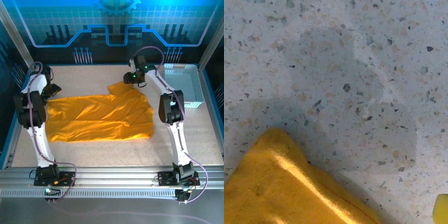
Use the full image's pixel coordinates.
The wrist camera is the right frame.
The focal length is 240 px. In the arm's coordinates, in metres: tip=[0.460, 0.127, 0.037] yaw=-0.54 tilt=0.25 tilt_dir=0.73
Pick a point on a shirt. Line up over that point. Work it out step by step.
Shirt: at (288, 216)
Going straight down, the gripper lands at: (323, 181)
Gap right in the picture: about -0.018 m
Gap up in the picture: about -0.020 m
Picture right, in the arm's axes = (cos(yaw), sin(yaw)) = (cos(-0.54), sin(-0.54)) = (0.858, -0.514)
Picture up, in the arm's axes = (-sin(yaw), cos(yaw)) = (0.514, 0.858)
Move = gap right * picture right + gap up * picture up = -0.018 * (0.858, -0.514) + (-0.020) * (0.514, 0.858) = (-0.026, -0.008) m
New position = tip + move = (0.460, 0.127) + (-0.026, -0.008) = (0.434, 0.119) m
Length of the move = sqrt((-0.026)^2 + (-0.008)^2) = 0.027 m
Lined up already (within 0.02 m)? 0.027 >= 0.02, so no
